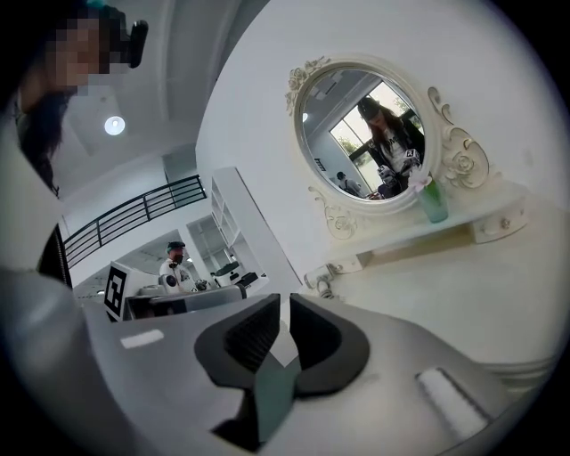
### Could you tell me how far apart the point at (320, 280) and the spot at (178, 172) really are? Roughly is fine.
4.4 metres.

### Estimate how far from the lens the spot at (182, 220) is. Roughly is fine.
2.7 metres.

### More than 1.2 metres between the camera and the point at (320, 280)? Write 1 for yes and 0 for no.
0

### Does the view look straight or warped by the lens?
Strongly warped, like a fisheye

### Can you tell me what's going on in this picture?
A fisheye view over a dark gripper shows a white vanity with an ornate mirror, with people working in a bright room with a railed upper level.

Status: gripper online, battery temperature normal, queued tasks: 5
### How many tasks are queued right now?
5 tasks

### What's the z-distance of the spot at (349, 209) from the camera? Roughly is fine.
0.5 metres.

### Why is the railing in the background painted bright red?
The railing isn't red; it's black.

